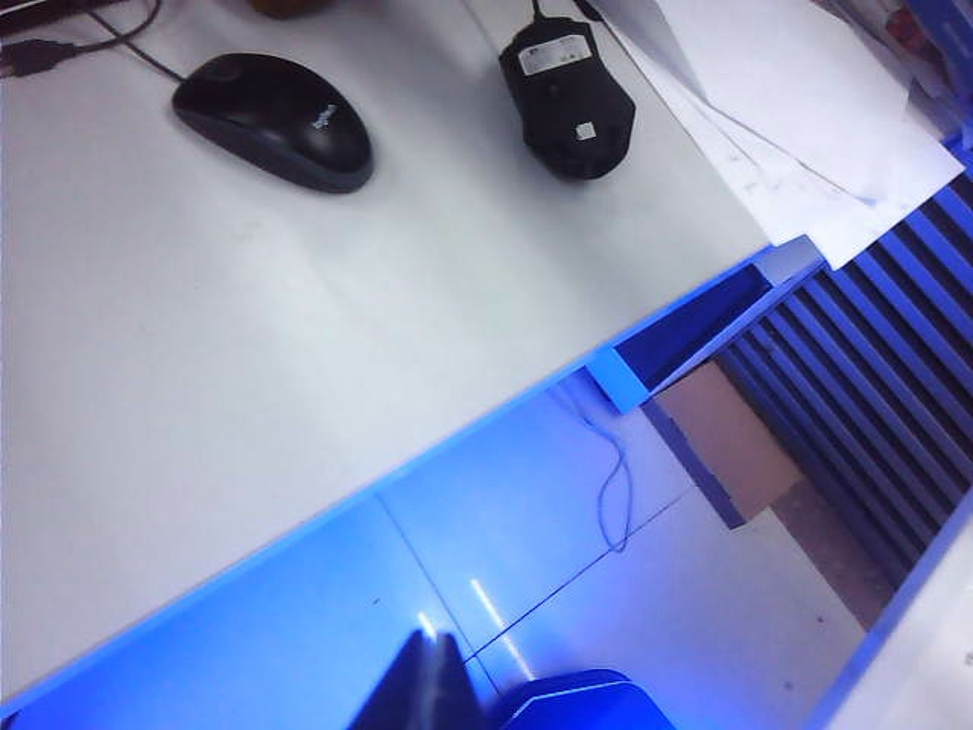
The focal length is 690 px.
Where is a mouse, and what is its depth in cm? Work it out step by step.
Location: (566, 104)
Edges: (519, 115), (605, 67)
Apparent size = sqrt((605 - 519)**2 + (115 - 67)**2) = 98 px
True size ~ 6.2 cm
Distance from the camera = focal length * true size / apparent size = 690 * 6.2 / 98 = 43.7 cm
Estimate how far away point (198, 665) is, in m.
0.918
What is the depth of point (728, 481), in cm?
126.8
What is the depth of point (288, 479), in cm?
31.6
